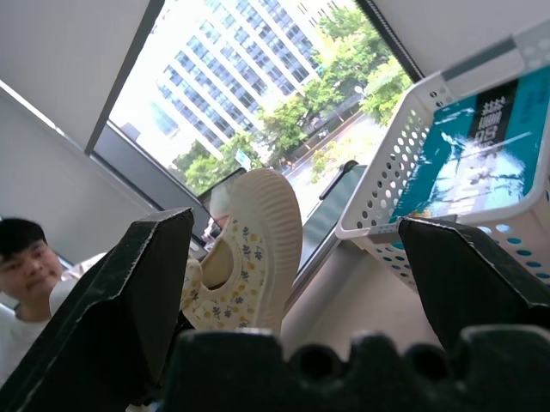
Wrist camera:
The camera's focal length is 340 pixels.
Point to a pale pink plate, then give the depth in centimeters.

not in this picture

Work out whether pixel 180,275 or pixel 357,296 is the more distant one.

pixel 357,296

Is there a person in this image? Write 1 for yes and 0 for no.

1

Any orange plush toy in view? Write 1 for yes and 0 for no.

0

